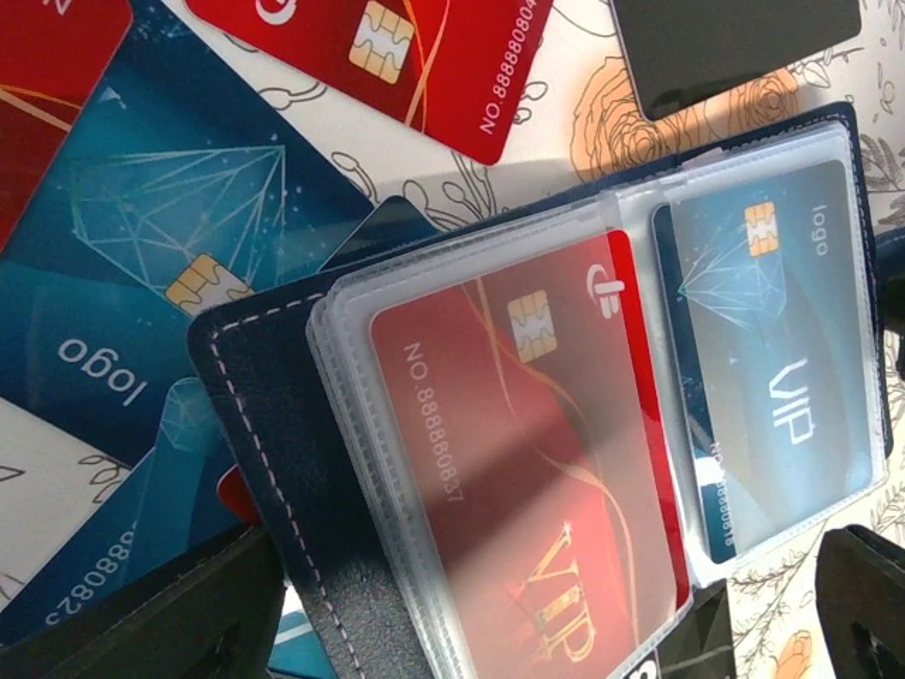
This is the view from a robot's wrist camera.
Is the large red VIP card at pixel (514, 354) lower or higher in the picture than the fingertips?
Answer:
higher
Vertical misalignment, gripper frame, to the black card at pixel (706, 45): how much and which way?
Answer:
up 7.3 cm
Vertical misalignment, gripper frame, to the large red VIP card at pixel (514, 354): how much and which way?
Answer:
up 2.6 cm
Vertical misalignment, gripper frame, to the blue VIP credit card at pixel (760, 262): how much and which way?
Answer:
up 3.0 cm
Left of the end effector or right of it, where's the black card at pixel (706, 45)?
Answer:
right
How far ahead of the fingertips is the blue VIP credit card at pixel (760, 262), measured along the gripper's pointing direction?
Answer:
5.7 cm
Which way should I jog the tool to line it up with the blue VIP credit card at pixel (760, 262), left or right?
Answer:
right
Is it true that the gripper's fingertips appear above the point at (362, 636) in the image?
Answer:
yes
